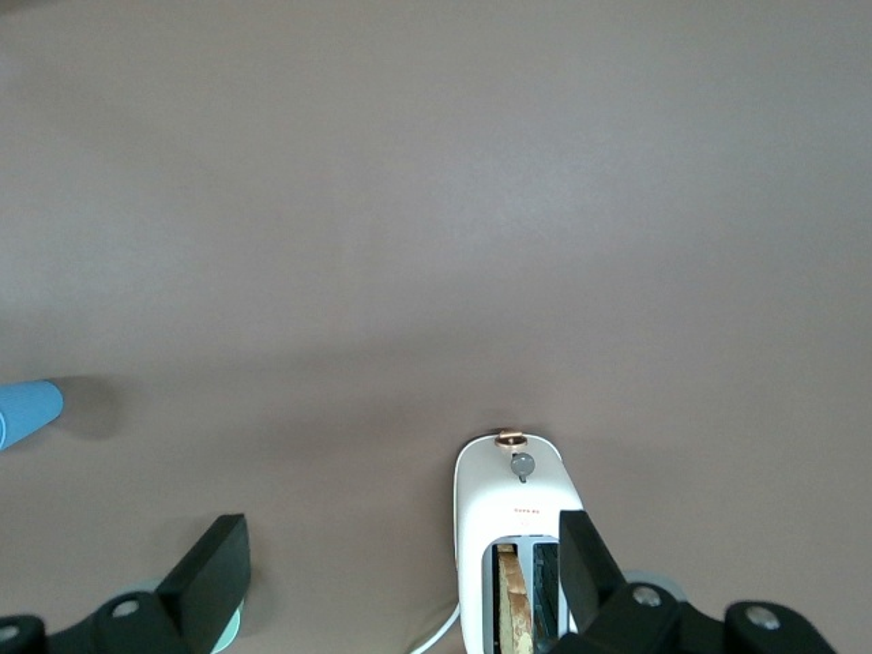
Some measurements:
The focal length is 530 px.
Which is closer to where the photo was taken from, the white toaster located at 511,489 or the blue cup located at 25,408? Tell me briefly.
Closer: the white toaster

